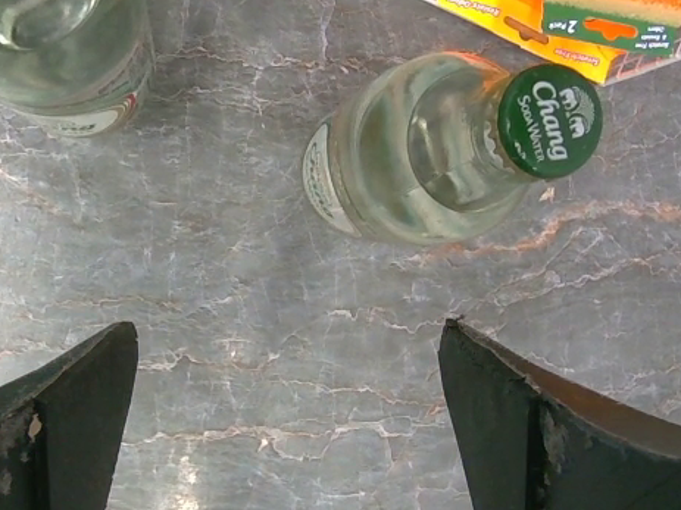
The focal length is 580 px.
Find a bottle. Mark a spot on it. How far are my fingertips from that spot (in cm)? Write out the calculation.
Where the fingertips would meet: at (285, 337), depth ≈ 14.9 cm
Bottle: at (436, 152), depth ≈ 16.1 cm
Forward = object depth - fingertip depth = 16.1 - 14.9 = 1.2 cm
Right of the fingertips ≈ 4.2 cm
Down from the fingertips ≈ -5.0 cm
Straight-line distance = sqrt(forward^2 + right^2 + down^2) = sqrt(1.2^2 + 4.2^2 + (-5.0)^2) = 6.6 cm
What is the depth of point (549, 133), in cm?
13.2
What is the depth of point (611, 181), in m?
0.326
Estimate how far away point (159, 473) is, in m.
0.291
